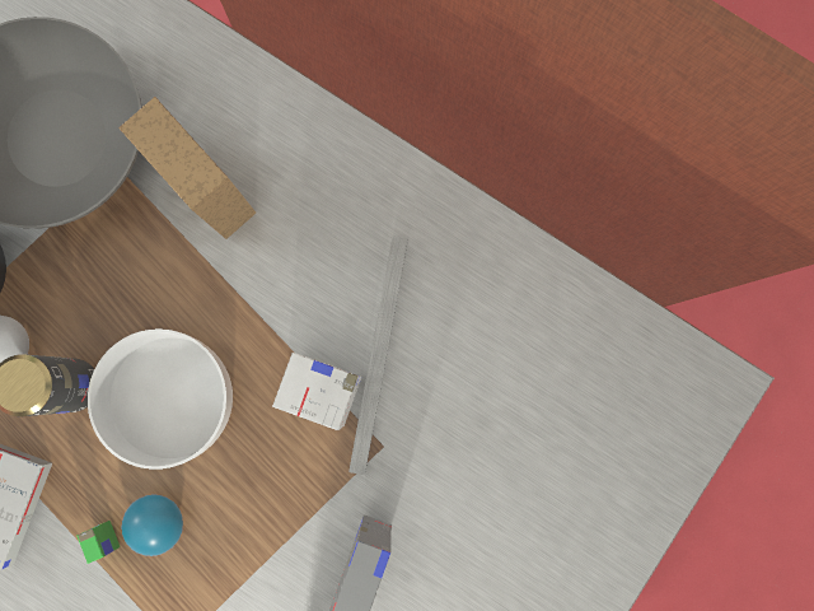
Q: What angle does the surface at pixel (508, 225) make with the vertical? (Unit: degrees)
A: 90
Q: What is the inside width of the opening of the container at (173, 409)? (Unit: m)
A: 0.125
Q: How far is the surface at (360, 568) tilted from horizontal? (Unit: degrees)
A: 0
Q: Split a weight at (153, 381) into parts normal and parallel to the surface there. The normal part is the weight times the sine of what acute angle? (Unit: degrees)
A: 90
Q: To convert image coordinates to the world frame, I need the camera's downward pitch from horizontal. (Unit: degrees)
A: 85
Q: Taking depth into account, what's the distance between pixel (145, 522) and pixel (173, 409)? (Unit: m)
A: 0.116
